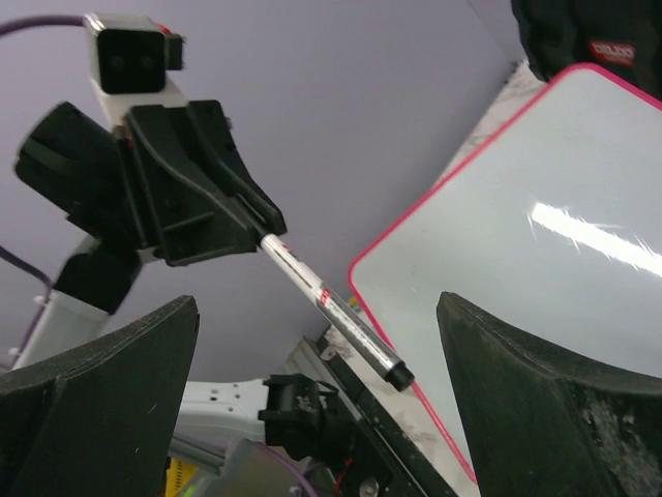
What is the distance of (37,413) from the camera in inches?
2.70

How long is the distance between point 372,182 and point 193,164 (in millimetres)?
614

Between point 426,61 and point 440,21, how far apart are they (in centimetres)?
8.4

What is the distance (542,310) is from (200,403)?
1.295 feet

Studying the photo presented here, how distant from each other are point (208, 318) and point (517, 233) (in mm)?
570

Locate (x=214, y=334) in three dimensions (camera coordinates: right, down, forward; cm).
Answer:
(-22.7, 16.1, 77.4)

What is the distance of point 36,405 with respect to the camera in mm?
68

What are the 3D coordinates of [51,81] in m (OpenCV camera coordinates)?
(-0.415, -0.249, 0.589)

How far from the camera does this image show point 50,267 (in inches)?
24.96

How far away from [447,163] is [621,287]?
57.1 cm

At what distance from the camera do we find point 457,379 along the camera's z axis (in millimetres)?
128

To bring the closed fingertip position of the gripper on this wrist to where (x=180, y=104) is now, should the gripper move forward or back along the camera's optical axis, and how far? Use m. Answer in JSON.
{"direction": "forward", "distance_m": 0.120}

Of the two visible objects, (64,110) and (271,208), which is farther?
(64,110)

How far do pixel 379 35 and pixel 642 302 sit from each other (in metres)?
0.646

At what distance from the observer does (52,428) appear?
0.072m

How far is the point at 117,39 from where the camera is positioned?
237 mm

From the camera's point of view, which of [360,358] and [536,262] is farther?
[360,358]

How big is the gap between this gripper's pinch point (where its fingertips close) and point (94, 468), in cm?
8.3

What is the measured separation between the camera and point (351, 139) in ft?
2.580

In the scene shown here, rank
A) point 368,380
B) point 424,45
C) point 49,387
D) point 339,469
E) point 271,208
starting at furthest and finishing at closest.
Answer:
point 424,45, point 368,380, point 339,469, point 271,208, point 49,387

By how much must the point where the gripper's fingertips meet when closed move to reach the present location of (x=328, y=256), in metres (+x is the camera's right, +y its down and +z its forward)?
(-0.005, -0.008, 0.670)

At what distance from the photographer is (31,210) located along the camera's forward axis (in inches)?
24.02

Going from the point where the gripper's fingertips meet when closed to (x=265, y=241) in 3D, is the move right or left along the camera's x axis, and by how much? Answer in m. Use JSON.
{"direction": "left", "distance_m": 0.028}

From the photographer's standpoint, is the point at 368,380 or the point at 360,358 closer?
the point at 368,380

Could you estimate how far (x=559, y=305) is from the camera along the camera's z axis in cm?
36.8

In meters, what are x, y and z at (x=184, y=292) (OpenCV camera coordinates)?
(-0.271, 0.076, 0.736)

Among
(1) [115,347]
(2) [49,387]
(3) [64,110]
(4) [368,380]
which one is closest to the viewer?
(2) [49,387]
